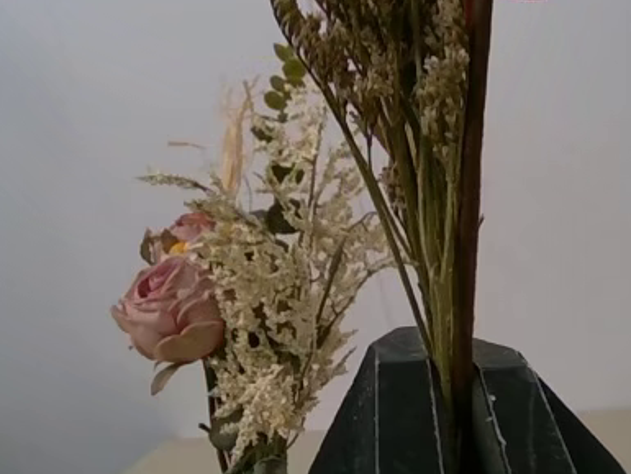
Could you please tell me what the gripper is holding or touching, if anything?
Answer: A bunch of dried plant stems.
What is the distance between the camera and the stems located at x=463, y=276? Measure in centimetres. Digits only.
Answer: 7.6
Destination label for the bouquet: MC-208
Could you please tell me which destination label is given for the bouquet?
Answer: The destination label for the bouquet is MC-208.
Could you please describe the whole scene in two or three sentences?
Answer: A bunch of brownish-green stems with small pale blooms rises from between dark, angular gripper fingers on the right. To the left is an arrangement with a dusty pink rose-like flower, sprays of cream blossoms and a few green leaves. A plain, pale wall fills the background.
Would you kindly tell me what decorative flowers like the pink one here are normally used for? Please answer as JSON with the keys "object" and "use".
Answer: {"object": "decorative pink flower", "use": "decorating a room or table as part of a floral arrangement"}
